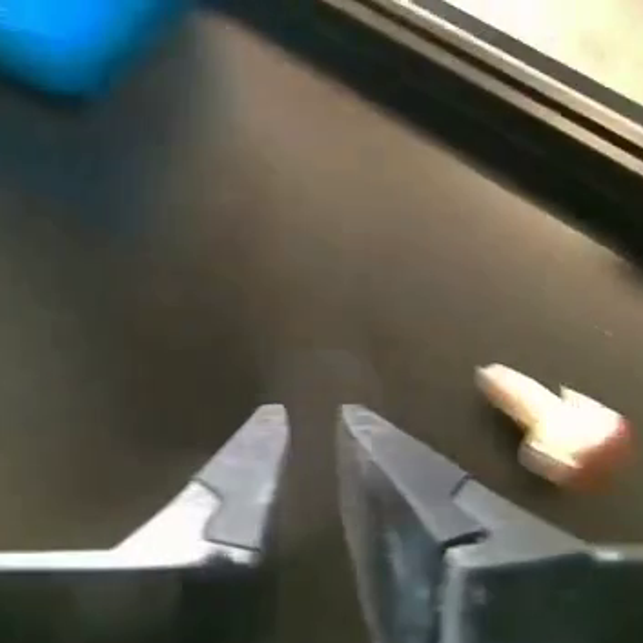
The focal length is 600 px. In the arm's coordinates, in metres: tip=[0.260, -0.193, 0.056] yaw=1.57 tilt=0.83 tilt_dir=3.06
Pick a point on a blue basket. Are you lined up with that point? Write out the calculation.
Blue basket: at (62, 44)
Going straight down, the gripper lands at: (282, 501)
Offset right in the image ≈ -0.076 m
Offset up in the image ≈ 0.141 m
Image right, in the arm's axes = (cos(yaw), sin(yaw)) = (cos(1.57), sin(1.57)) = (0.001, 1.000)
Image up, in the arm's axes = (-sin(yaw), cos(yaw)) = (-1.000, 0.001)
Move = offset right · image right + offset up · image up = -0.076 · (0.001, 1.000) + 0.141 · (-1.000, 0.001) = (-0.141, -0.076) m
Target = tip + move = (0.260, -0.193) + (-0.141, -0.076) = (0.119, -0.269) m
Distance to move = √((-0.141)² + (-0.076)²) = 0.160 m
Lined up (within 0.02 m)? 0.160 ≥ 0.02, so no
